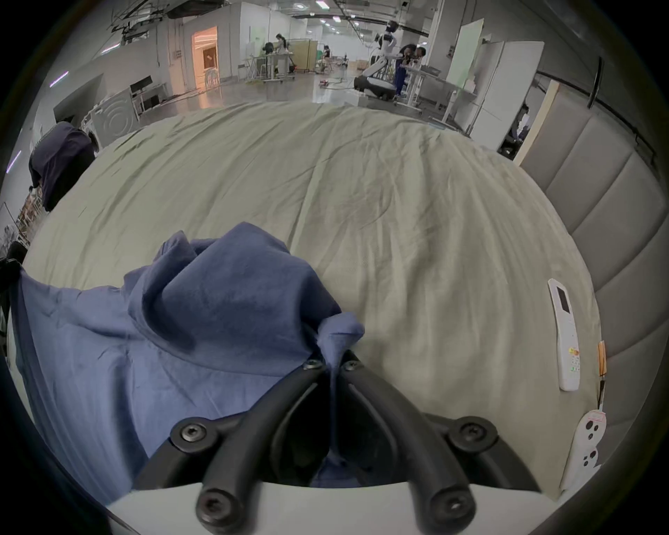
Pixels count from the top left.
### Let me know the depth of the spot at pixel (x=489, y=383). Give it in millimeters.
104 mm

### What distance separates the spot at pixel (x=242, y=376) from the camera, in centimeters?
10.5 cm

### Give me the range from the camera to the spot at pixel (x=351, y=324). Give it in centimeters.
10.7 cm

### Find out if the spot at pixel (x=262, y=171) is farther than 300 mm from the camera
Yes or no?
no

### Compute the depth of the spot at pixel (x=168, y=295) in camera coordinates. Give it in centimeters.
9.1 cm

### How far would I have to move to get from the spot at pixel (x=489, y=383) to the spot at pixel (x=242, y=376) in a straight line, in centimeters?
17.9 cm

